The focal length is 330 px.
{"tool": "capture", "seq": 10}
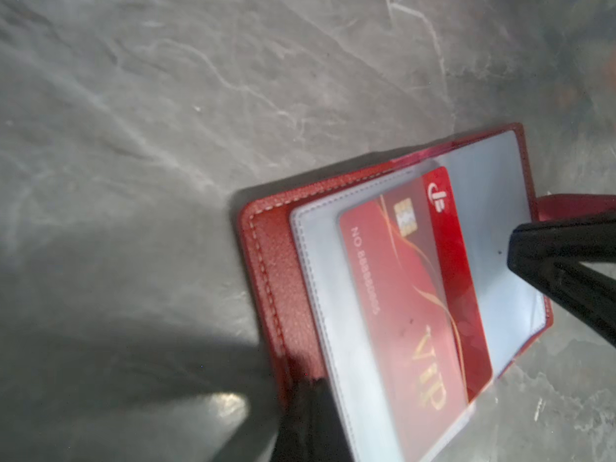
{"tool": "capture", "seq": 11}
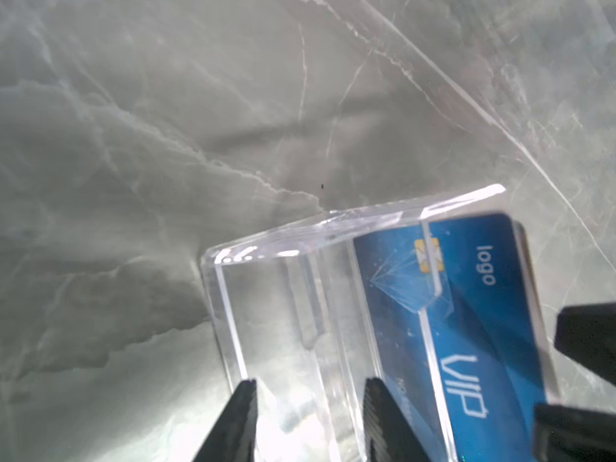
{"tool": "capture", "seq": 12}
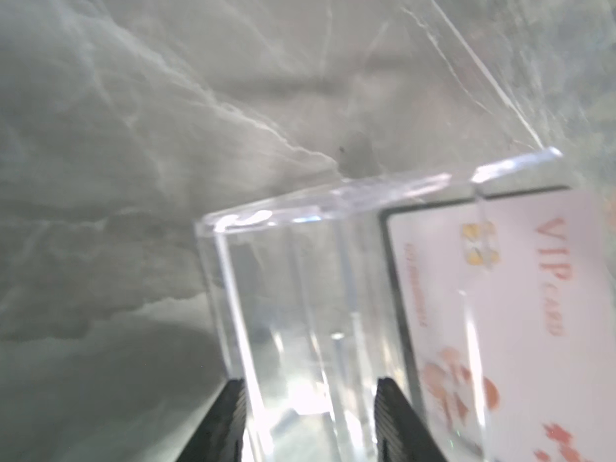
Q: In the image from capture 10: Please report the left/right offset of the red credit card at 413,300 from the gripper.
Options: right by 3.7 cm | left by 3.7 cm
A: right by 3.7 cm
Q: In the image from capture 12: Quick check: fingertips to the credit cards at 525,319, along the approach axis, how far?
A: 0.6 cm
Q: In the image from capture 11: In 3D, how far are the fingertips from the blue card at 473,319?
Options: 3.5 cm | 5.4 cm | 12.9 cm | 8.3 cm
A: 5.4 cm
